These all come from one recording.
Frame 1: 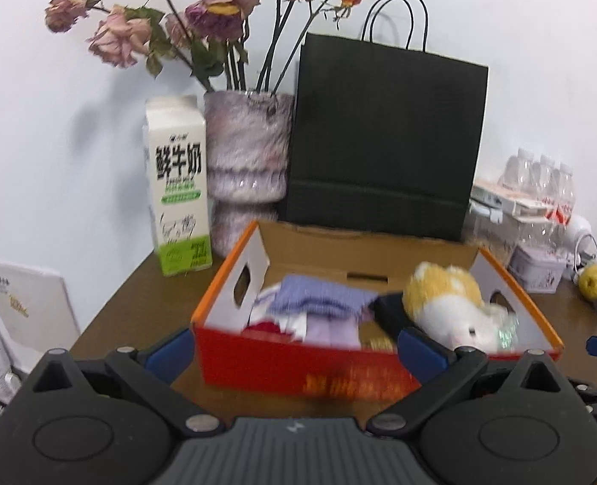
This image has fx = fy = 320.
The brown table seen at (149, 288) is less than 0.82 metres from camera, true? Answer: Yes
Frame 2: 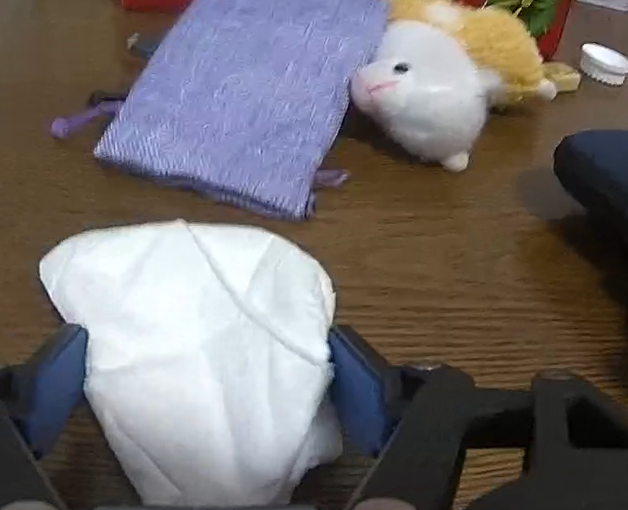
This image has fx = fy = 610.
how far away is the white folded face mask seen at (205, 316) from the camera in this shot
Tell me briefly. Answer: Around 0.148 metres.
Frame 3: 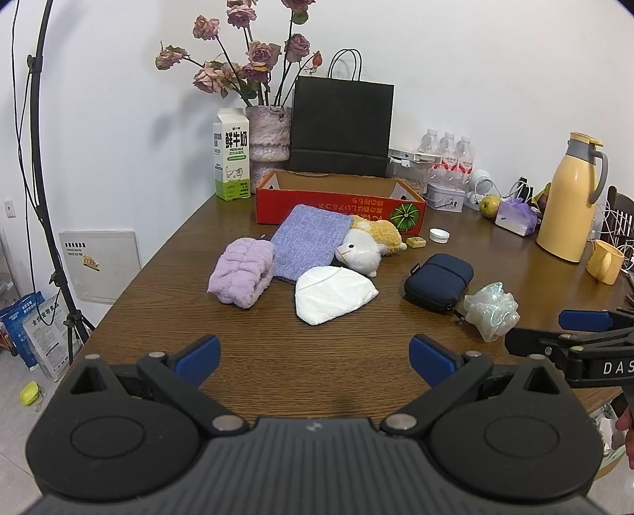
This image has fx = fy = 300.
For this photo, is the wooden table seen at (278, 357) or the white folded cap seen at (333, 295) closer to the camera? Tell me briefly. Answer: Going with the wooden table.
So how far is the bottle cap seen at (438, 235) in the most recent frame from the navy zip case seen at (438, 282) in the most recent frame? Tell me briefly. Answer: About 0.222 metres, straight-line.
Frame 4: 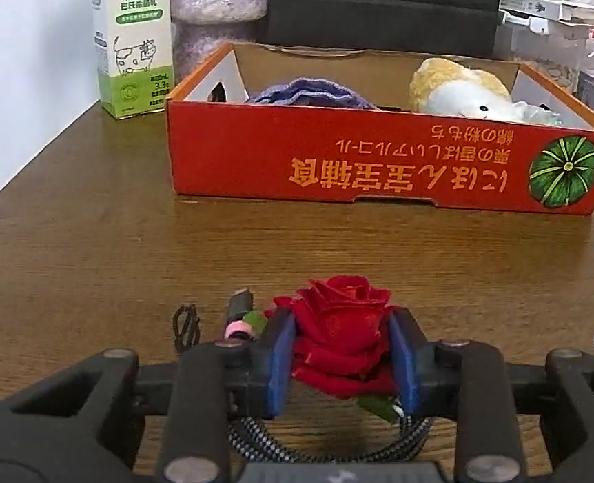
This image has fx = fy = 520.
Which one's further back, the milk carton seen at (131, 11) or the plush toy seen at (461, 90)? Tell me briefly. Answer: That's the milk carton.
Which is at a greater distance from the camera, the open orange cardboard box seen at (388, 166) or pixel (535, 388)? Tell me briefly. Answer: My answer is the open orange cardboard box seen at (388, 166).
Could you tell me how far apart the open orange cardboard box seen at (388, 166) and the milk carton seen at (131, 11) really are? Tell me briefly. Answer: I get 0.317 metres.
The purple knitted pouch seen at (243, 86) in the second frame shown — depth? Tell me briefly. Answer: About 0.251 metres from the camera.
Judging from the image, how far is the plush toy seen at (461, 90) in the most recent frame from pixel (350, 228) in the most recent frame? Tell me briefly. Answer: Around 0.137 metres.
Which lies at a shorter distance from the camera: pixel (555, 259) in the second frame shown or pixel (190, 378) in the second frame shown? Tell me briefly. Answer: Pixel (190, 378) in the second frame shown.
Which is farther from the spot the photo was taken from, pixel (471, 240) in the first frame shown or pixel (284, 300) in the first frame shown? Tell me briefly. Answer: My answer is pixel (471, 240) in the first frame shown.
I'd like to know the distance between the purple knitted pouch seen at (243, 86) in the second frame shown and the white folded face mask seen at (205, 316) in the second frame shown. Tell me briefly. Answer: ~0.135 metres
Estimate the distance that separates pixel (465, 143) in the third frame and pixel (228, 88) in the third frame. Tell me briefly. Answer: Around 0.707 metres, point to point.
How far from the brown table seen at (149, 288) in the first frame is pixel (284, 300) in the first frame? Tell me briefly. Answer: About 0.197 metres.
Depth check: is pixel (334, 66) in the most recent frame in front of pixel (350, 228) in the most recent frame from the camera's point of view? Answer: No
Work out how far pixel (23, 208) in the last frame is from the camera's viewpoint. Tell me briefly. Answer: Roughly 0.348 metres from the viewpoint.
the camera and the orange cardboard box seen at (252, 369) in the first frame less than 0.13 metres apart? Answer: No
